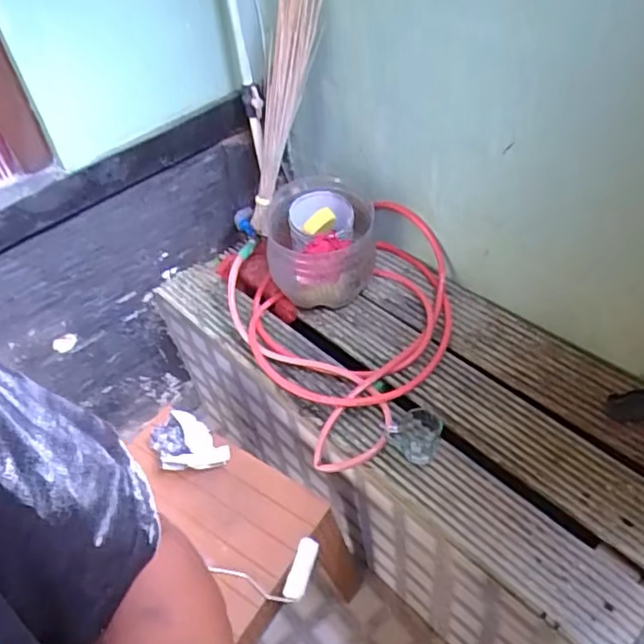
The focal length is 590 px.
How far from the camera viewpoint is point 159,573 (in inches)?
12.19

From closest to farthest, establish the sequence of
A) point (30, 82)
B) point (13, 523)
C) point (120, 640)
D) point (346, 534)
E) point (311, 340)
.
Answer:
1. point (13, 523)
2. point (120, 640)
3. point (30, 82)
4. point (311, 340)
5. point (346, 534)

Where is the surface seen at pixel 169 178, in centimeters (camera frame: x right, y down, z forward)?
(-31.5, -29.7, 121.8)

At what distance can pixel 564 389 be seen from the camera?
3.594 feet

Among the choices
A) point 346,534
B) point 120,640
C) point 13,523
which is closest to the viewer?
point 13,523

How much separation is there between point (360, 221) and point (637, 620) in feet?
2.731

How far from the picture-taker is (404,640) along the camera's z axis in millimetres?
1329

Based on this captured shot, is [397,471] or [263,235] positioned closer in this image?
[397,471]

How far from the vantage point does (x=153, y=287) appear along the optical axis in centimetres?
139.8

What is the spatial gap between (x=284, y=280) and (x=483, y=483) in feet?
1.856

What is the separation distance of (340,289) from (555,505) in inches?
21.93

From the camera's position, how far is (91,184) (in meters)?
1.150

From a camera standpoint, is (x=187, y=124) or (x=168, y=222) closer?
(x=187, y=124)

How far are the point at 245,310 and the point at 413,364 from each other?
0.400 meters

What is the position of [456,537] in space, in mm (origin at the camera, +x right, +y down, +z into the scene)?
(220, 350, 960)

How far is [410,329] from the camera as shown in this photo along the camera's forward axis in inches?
48.95

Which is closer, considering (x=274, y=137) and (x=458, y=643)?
(x=274, y=137)

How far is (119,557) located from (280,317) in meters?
1.023

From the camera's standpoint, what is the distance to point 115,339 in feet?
4.626

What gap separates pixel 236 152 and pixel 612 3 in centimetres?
73.9

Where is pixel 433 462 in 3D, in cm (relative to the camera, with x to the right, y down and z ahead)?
(19.7, 24.9, 104.3)

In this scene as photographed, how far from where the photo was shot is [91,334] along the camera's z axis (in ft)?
4.445

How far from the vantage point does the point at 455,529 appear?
0.955 meters
